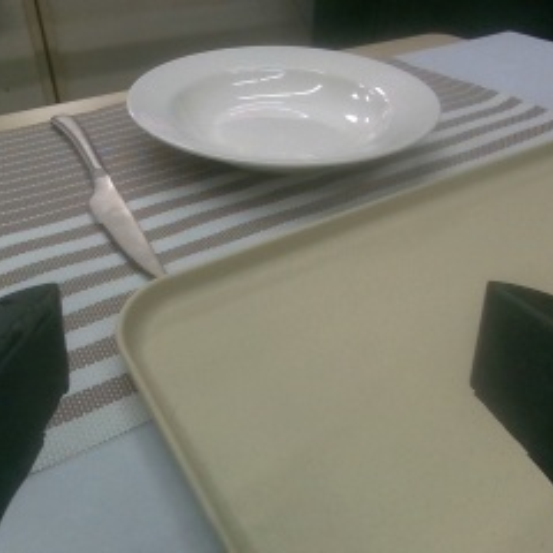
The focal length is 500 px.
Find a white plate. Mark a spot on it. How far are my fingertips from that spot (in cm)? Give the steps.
Where the fingertips would meet: at (264, 310), depth ~ 11.4 cm
White plate: at (277, 109), depth ~ 39.7 cm
Ahead = object depth - fingertip depth = 39.7 - 11.4 = 28.3 cm
Right of the fingertips ~ 3.5 cm
Down from the fingertips ~ -14.1 cm
Straight-line distance = sqrt(ahead**2 + right**2 + down**2) = sqrt(28.3**2 + 3.5**2 + (-14.1)**2) = 31.8 cm
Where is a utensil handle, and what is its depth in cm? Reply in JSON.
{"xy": [63, 120], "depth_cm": 38.5}
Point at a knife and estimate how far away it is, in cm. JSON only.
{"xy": [107, 203], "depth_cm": 29.6}
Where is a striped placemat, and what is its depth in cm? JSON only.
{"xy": [21, 238], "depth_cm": 27.7}
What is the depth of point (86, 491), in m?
0.169
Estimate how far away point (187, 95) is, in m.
0.377
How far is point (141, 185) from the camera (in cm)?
32.1
